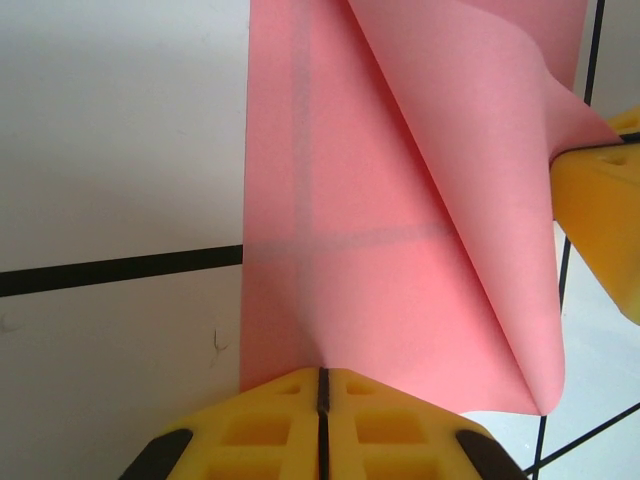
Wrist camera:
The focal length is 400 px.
depth of the point at (258, 407)
(Unit: meters) 0.072
Depth reading at the point at (418, 150)? (Unit: meters) 0.097
Checking: how far is the point at (18, 320) from my camera right now? (Unit: meters) 0.065
The point at (112, 453) is how far from the camera? (Unit: meters) 0.076
How far is the point at (49, 197) from where the picture was taken? (Unit: meters) 0.063
what depth is the point at (251, 309) at
(Unit: meters) 0.084
How far is the point at (49, 197) away from the point at (258, 407)? (Unit: meters) 0.050
How far does the point at (225, 167) lie from the point of view of this shot? (Unit: meters) 0.076
